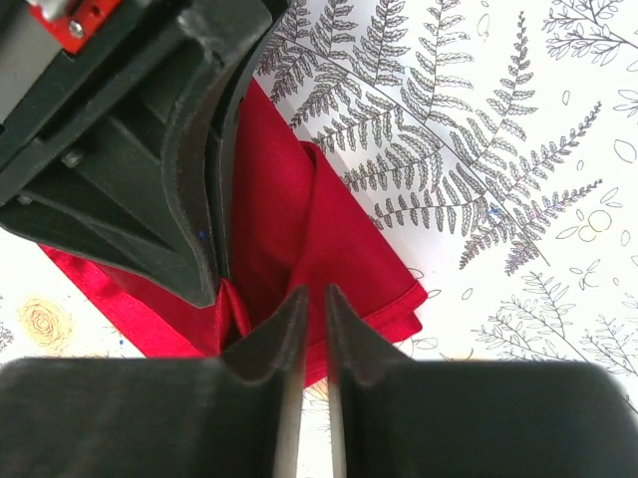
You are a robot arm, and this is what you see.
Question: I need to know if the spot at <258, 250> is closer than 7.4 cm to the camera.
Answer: no

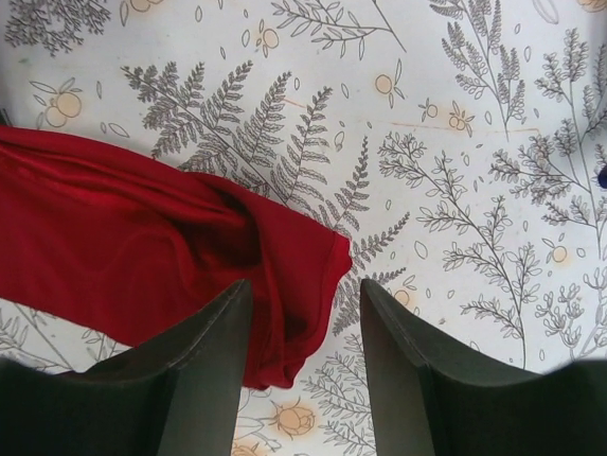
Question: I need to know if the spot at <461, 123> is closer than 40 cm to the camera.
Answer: yes

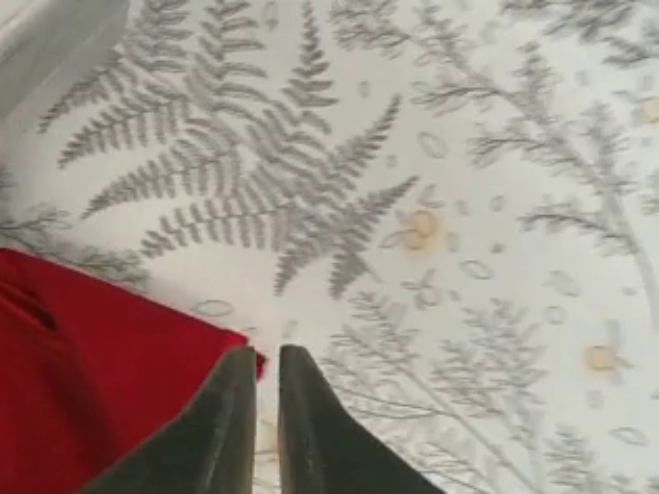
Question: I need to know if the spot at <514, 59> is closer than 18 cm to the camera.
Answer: no

